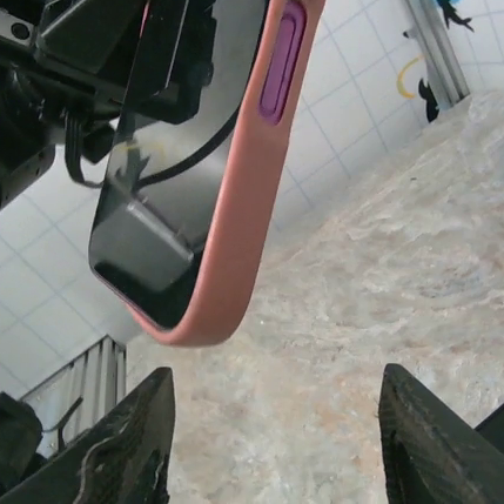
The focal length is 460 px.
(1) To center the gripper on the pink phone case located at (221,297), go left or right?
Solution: Left
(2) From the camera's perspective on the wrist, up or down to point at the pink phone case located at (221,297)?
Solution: Up
